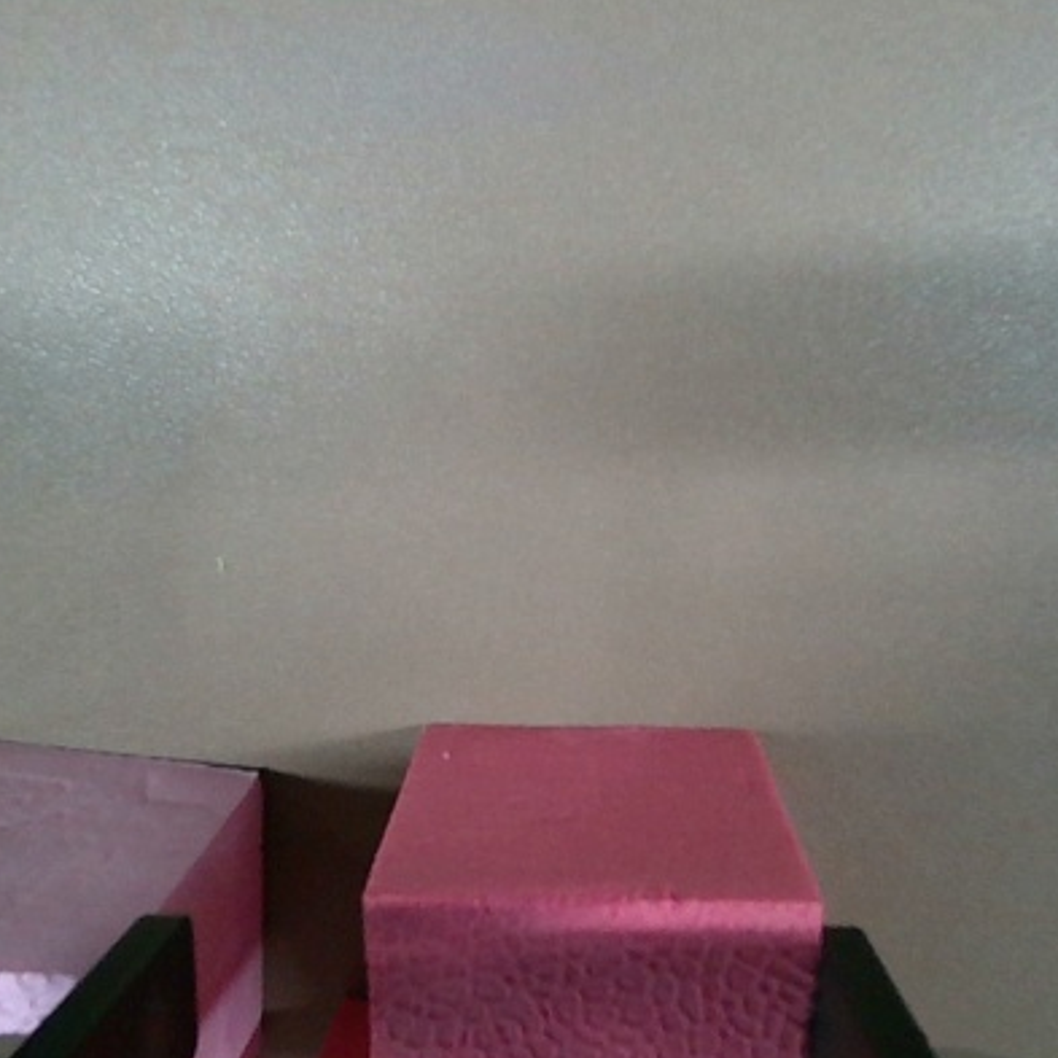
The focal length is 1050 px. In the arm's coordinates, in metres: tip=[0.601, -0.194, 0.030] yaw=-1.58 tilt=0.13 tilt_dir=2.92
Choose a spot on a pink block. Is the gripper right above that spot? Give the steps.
Pink block: pixel (593, 965)
Where the gripper would land: (503, 979)
Error right in the picture ≈ 0.015 m
Error up in the picture ≈ 0.017 m
Picture right, in the arm's axes = (cos(yaw), sin(yaw)) = (cos(-1.58), sin(-1.58)) = (-0.009, -1.000)
Picture up, in the arm's axes = (-sin(yaw), cos(yaw)) = (1.000, -0.009)
Move = error right * picture right + error up * picture up = 0.015 * (-0.009, -1.000) + 0.017 * (1.000, -0.009) = (0.017, -0.015) m
Goal = tip + move = (0.601, -0.194) + (0.017, -0.015) = (0.618, -0.209) m
Length of the move = sqrt(0.017^2 + (-0.015)^2) = 0.023 m
Lined up (within 0.02 m)? 0.023 >= 0.02, so no
